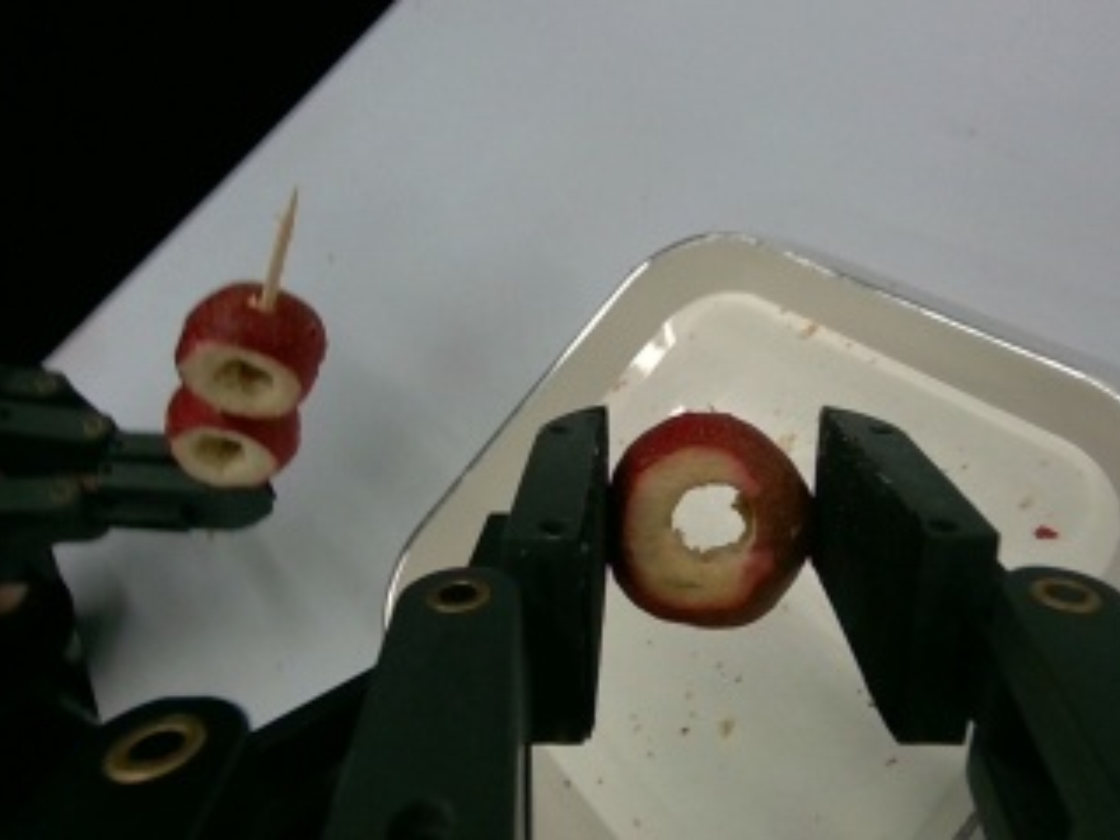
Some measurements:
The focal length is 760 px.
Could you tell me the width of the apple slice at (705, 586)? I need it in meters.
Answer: 0.021 meters
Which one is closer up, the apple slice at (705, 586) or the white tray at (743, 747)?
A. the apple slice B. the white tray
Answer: A
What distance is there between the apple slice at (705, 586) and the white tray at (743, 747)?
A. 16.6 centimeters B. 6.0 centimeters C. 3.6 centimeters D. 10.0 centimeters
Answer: D
